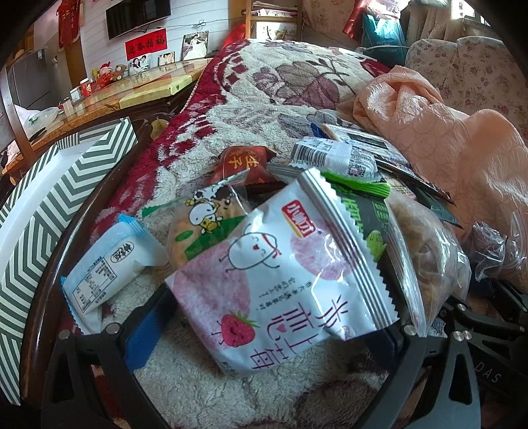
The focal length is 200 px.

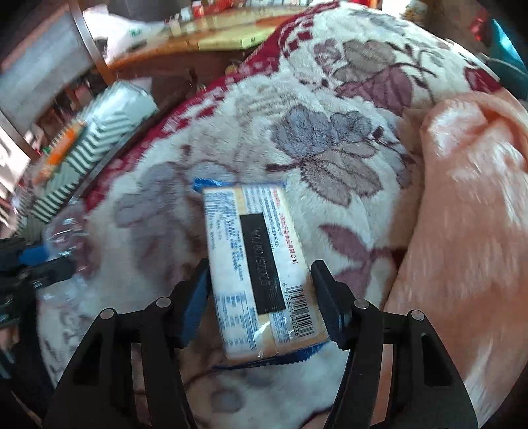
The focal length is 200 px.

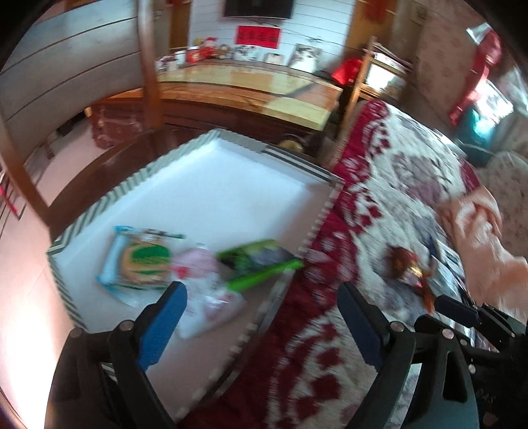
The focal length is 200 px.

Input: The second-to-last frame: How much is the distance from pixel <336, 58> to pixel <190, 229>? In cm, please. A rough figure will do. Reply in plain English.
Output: 32 cm
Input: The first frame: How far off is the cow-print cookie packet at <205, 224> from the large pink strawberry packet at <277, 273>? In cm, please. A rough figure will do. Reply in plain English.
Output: 4 cm
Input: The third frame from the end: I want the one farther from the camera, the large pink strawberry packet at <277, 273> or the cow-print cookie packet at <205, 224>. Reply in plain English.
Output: Farther: the cow-print cookie packet
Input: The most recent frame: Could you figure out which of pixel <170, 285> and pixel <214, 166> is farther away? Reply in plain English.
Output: I think pixel <214, 166>.
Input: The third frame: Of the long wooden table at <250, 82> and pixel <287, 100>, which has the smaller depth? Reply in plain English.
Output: That's pixel <287, 100>.
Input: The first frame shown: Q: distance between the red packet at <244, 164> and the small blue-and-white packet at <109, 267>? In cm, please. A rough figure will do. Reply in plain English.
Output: Around 10 cm.
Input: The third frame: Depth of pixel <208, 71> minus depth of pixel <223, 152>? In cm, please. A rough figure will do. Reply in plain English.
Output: About 49 cm further away.
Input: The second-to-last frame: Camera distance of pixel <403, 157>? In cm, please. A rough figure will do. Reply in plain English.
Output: That's 18 cm.
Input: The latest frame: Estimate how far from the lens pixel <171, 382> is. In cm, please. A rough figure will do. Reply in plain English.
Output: It's about 12 cm away.
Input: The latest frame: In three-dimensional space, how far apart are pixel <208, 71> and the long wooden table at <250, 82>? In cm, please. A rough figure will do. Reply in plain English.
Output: Somewhere around 37 cm.
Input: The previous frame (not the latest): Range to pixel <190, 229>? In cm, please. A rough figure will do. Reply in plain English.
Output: Maybe 15 cm.
